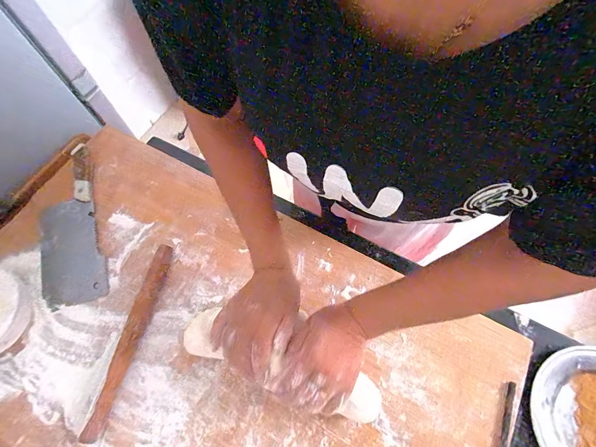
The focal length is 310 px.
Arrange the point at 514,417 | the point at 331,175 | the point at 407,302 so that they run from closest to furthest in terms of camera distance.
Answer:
the point at 331,175 → the point at 407,302 → the point at 514,417

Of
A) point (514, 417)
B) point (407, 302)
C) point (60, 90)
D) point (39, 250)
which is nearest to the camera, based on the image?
point (407, 302)

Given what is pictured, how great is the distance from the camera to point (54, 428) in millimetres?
447

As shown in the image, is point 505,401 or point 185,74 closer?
point 185,74

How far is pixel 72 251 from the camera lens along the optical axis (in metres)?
0.557

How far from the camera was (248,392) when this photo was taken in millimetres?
451

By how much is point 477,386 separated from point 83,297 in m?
0.631

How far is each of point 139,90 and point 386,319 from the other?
6.018 ft

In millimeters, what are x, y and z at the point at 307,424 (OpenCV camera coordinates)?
(13, 279, 434)

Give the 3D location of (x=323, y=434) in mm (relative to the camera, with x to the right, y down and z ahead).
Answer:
(36, 290, 430)

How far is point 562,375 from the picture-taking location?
47.1cm

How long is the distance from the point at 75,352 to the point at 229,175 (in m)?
0.376

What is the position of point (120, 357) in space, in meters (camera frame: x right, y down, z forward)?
(-0.260, 0.196, 0.457)

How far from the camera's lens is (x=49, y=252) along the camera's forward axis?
55.5cm

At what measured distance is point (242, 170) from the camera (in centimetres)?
41.0

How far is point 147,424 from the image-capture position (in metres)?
0.443

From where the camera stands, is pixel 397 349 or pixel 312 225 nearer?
pixel 397 349

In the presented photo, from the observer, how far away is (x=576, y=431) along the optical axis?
0.446m

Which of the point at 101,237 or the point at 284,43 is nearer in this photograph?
the point at 284,43

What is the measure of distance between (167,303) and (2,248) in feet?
1.070

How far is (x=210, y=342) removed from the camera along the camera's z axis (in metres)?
0.417

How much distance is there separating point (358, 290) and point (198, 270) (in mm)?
268

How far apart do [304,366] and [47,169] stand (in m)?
0.725
